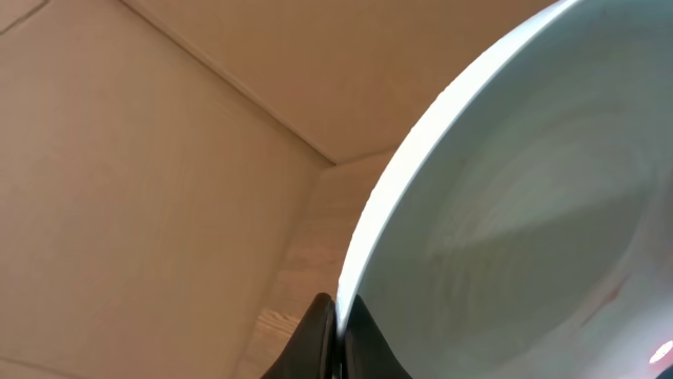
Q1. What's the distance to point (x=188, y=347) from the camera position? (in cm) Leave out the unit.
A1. 70.3

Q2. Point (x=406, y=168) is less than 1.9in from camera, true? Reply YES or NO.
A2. NO

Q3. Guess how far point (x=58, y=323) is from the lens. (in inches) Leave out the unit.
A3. 23.3

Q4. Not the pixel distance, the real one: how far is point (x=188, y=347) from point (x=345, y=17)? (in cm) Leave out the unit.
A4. 69.2

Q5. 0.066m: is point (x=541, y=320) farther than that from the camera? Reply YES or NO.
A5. YES

